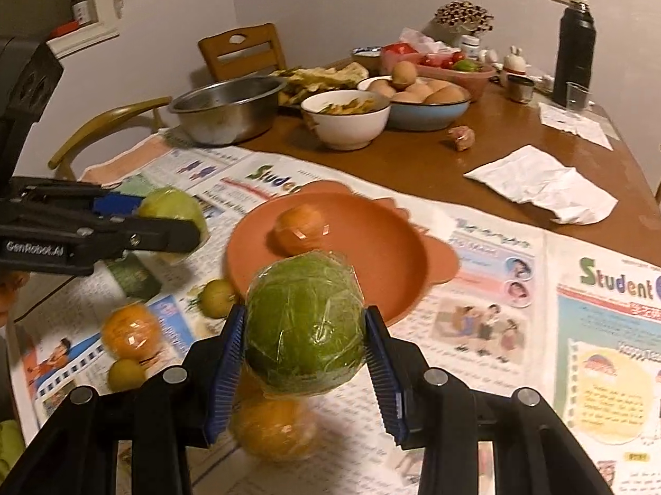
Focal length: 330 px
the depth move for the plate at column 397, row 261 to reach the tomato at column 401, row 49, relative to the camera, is farther
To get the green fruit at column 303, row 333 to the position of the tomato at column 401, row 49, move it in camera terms 21.6 cm right, 44.6 cm up and 52.1 cm forward.
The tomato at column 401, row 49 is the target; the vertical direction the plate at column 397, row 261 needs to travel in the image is up.
